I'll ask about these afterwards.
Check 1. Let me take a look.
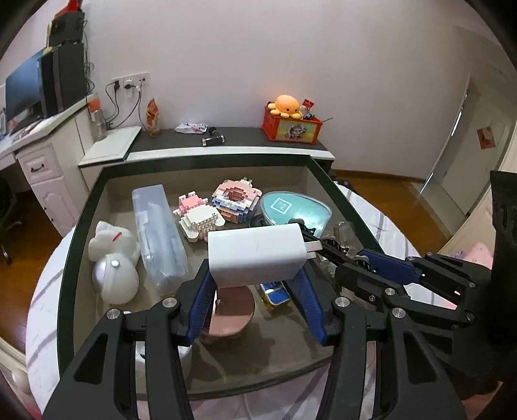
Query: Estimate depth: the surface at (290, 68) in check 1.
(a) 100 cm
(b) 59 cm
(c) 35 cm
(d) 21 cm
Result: a
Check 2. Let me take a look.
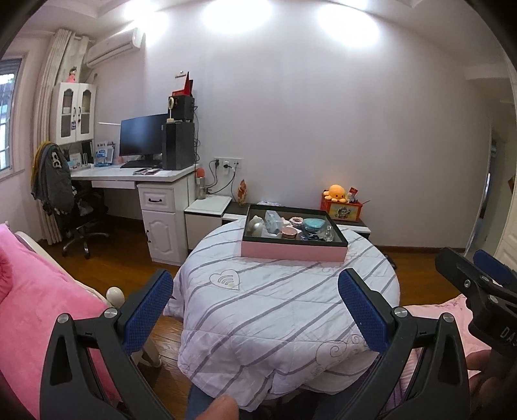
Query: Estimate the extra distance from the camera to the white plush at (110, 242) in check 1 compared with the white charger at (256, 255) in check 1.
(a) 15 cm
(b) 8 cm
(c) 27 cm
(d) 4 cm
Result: d
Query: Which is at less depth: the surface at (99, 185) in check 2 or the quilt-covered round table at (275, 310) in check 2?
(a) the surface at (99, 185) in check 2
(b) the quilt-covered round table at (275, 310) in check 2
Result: b
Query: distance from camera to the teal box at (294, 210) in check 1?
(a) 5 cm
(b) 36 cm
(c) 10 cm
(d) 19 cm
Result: d
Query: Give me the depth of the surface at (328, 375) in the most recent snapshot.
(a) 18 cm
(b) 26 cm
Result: b
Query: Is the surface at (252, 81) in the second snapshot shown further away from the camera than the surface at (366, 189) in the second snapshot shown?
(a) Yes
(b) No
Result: b
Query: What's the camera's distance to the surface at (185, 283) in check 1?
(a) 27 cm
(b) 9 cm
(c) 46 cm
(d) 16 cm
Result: b
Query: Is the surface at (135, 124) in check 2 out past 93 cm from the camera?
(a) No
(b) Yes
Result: b
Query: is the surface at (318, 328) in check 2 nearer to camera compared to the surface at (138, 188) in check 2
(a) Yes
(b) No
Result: a
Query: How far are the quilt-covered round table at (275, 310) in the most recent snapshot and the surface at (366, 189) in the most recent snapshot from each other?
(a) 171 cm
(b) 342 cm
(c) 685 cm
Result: a
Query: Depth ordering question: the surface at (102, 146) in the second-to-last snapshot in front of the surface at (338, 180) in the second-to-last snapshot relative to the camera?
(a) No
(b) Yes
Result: b
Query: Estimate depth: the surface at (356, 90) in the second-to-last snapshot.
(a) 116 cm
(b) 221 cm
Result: a
